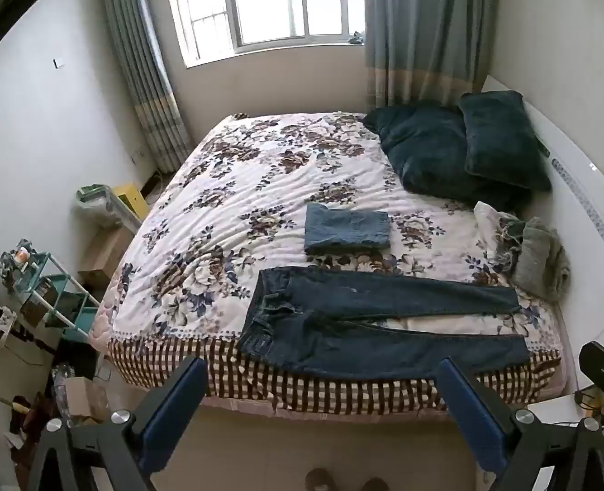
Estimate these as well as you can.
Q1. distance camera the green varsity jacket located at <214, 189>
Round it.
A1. Not in frame.

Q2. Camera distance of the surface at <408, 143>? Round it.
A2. Approx. 47 in.

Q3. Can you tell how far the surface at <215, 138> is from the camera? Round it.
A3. Approx. 70 in.

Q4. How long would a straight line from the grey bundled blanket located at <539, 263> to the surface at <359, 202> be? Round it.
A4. Approx. 31 in.

